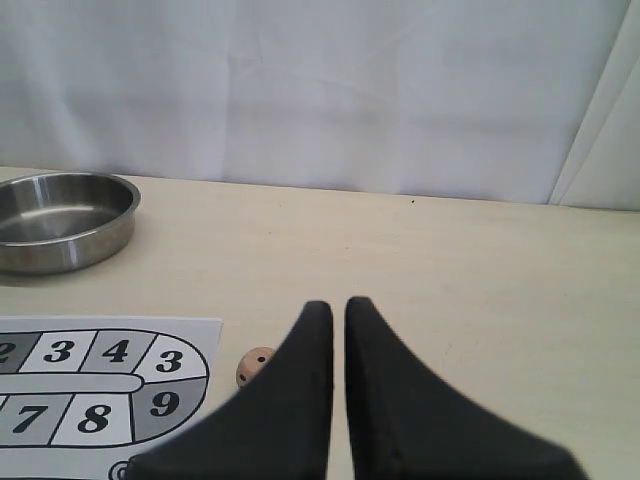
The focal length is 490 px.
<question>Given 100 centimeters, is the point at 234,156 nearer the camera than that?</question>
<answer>Yep</answer>
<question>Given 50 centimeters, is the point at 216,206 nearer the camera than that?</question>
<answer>Nope</answer>
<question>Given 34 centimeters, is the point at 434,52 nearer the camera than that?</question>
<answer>Nope</answer>
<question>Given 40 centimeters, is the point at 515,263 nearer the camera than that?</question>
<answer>Nope</answer>
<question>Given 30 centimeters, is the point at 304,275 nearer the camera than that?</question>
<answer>Nope</answer>
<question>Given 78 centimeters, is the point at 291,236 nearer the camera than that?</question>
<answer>Yep</answer>
